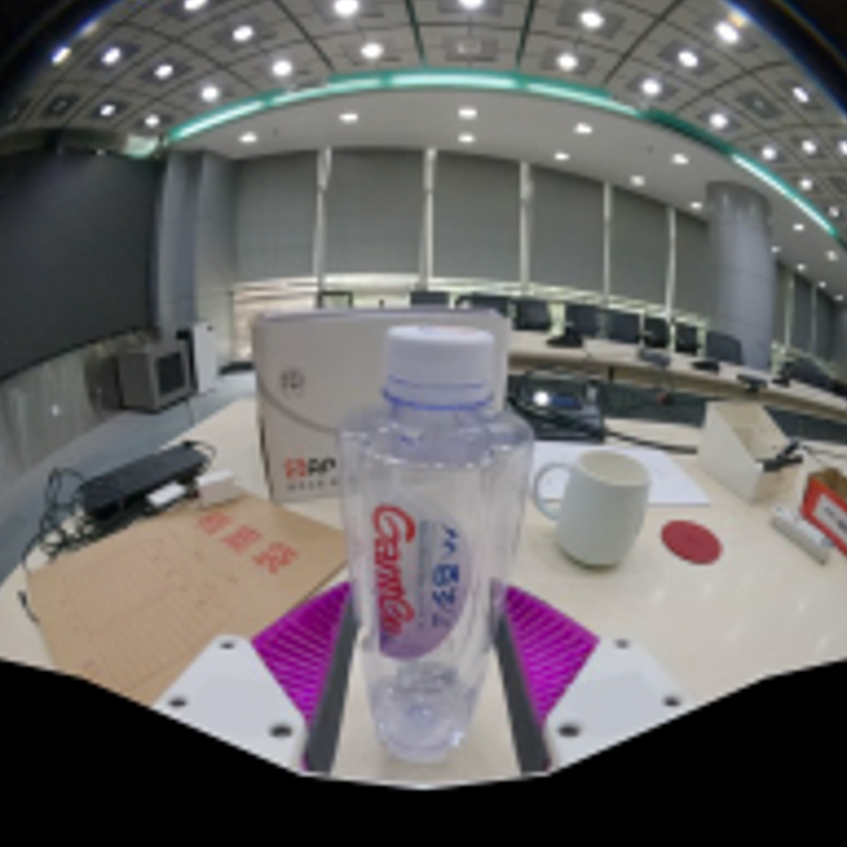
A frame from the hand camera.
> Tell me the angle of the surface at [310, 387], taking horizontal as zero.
90°
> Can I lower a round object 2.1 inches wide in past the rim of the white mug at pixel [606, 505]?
Yep
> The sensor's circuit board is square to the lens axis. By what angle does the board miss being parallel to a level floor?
70°
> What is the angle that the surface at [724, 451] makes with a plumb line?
2°
